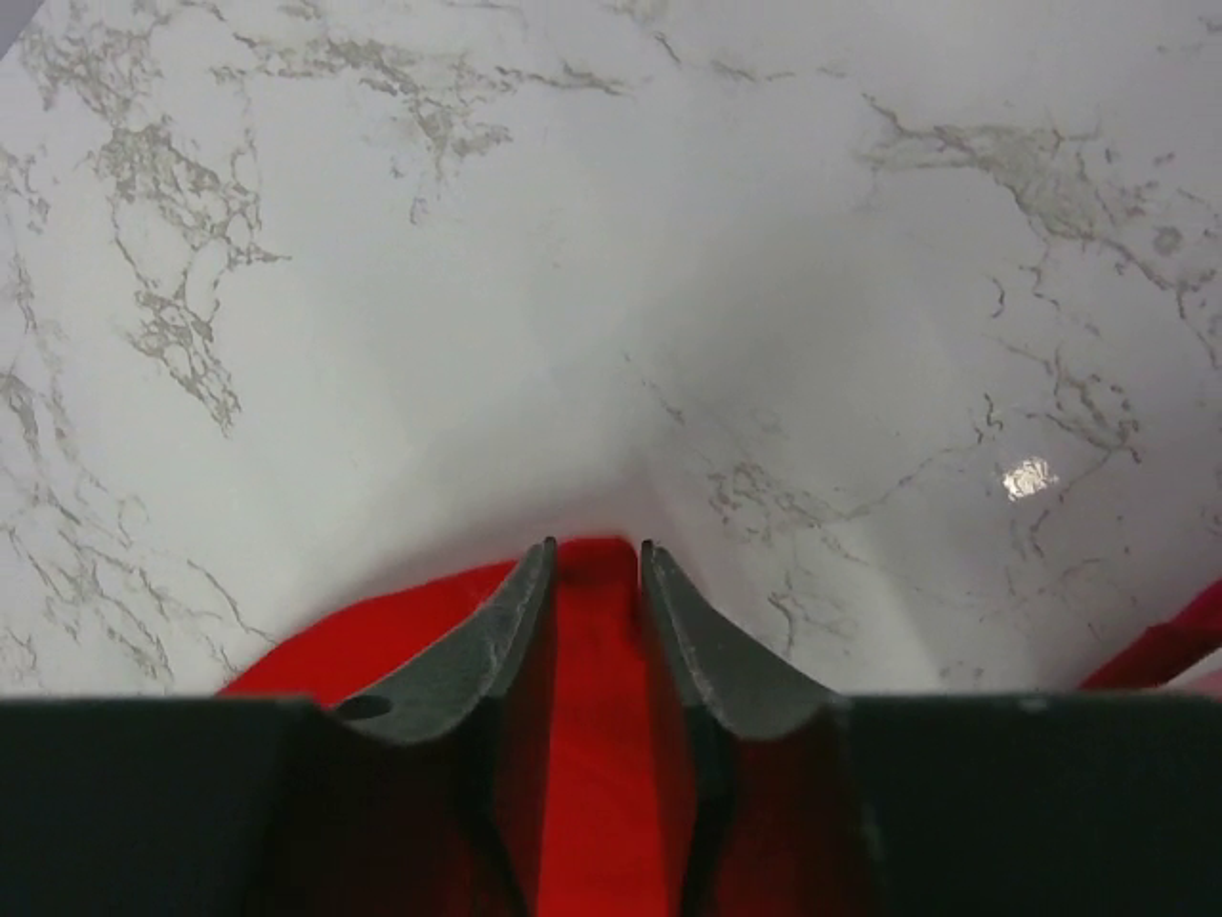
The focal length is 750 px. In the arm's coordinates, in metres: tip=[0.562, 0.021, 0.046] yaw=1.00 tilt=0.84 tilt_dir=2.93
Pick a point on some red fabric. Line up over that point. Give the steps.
Red fabric: at (1177, 644)
Where the gripper would land: (643, 537)
Offset right in the picture ~ 0.102 m
Offset up in the picture ~ -0.011 m
Picture right, in the arm's axes = (cos(yaw), sin(yaw)) = (cos(1.00), sin(1.00)) = (0.540, 0.841)
Picture up, in the arm's axes = (-sin(yaw), cos(yaw)) = (-0.841, 0.540)
Move = offset right * picture right + offset up * picture up = 0.102 * (0.540, 0.841) + (-0.011) * (-0.841, 0.540) = (0.064, 0.080) m
Goal = tip + move = (0.562, 0.021) + (0.064, 0.080) = (0.626, 0.101) m
Distance to move = sqrt(0.064**2 + 0.080**2) = 0.102 m
Already lined up (within 0.02 m)? 0.102 >= 0.02, so no
